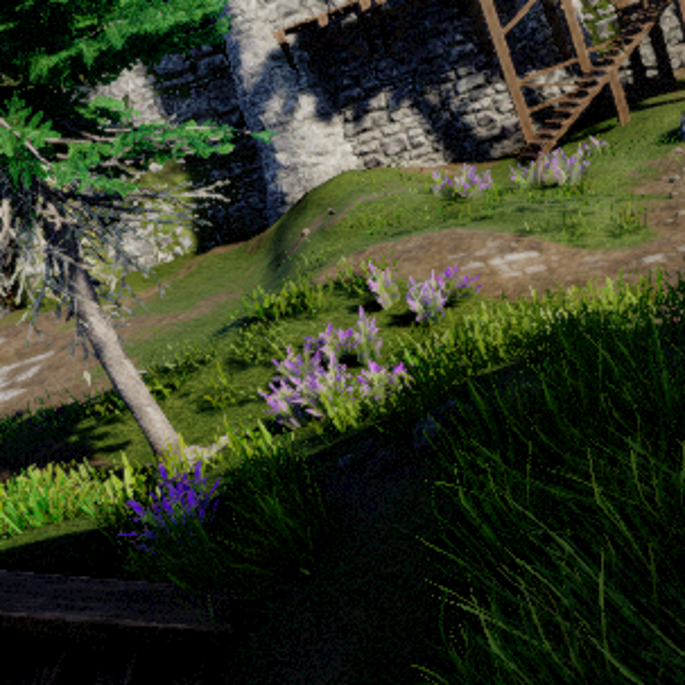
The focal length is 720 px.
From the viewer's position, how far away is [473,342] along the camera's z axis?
706 cm

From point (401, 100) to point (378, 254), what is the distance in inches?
454

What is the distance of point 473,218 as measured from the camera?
1449 centimetres

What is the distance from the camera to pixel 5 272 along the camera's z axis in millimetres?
27298

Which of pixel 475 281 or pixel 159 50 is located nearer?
pixel 159 50

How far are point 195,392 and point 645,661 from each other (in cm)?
936

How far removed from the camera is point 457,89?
22671 millimetres

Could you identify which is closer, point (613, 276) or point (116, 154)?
point (116, 154)

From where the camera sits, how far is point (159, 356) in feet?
56.1

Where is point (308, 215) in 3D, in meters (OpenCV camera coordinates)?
(-0.96, -3.84, 21.22)

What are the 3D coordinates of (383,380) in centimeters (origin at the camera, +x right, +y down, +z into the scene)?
(42, 34, 726)

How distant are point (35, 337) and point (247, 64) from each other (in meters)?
10.7

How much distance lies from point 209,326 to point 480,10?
13.4 meters

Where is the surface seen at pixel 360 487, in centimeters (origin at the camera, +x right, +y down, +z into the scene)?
(14, 94, 500)

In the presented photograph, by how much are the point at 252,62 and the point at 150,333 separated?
9.31m

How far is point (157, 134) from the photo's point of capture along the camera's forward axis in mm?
6621

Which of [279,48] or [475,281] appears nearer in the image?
[475,281]

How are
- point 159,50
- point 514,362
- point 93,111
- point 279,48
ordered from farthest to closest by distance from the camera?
point 279,48 → point 93,111 → point 159,50 → point 514,362

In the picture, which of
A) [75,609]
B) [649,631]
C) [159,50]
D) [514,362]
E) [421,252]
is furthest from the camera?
[421,252]

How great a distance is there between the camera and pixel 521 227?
12.9m

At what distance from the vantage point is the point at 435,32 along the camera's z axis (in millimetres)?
22586

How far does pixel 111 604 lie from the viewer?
14.6ft

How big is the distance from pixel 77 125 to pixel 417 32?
59.0 feet
